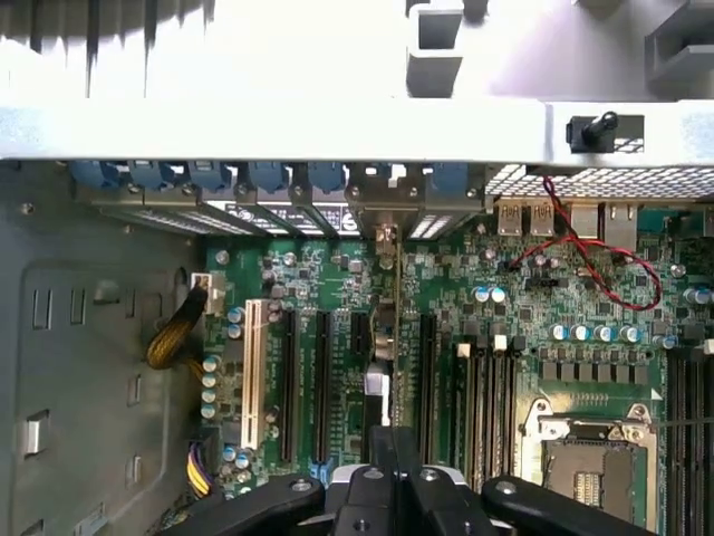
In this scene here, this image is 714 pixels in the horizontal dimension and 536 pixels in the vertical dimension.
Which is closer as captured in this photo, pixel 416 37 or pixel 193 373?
pixel 416 37

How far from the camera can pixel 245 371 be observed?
254 millimetres

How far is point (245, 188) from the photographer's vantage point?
159 millimetres

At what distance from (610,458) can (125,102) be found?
11.56 inches

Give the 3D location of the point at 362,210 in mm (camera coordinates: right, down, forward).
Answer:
(2, -23, 162)

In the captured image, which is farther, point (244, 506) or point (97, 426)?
point (97, 426)

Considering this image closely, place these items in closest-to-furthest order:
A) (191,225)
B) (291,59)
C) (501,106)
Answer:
(501,106) < (191,225) < (291,59)

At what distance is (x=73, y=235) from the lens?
164 mm

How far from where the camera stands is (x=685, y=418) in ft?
0.824

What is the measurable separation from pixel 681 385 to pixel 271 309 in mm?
241

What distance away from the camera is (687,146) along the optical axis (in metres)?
0.110

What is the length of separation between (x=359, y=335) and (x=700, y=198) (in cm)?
19.1

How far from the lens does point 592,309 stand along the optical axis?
0.846 ft

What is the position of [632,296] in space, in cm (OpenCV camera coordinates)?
(16.3, 1.4, 25.7)

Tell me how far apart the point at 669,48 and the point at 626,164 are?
0.219 metres

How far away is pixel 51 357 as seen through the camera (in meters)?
0.156

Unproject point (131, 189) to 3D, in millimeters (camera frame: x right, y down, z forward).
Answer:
(-83, -31, 160)

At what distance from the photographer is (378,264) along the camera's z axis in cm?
26.6

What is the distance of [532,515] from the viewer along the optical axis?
83 millimetres

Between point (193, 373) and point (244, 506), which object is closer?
point (244, 506)

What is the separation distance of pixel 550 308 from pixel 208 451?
216mm

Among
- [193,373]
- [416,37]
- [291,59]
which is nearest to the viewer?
[416,37]

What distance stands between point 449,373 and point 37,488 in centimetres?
20.0
